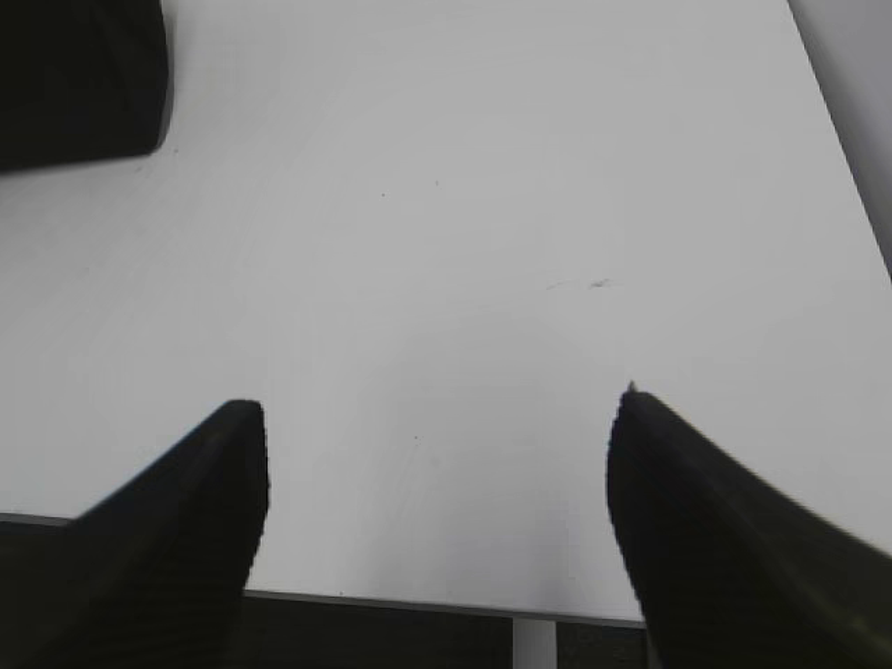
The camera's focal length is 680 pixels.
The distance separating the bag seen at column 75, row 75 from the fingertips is 37 centimeters.
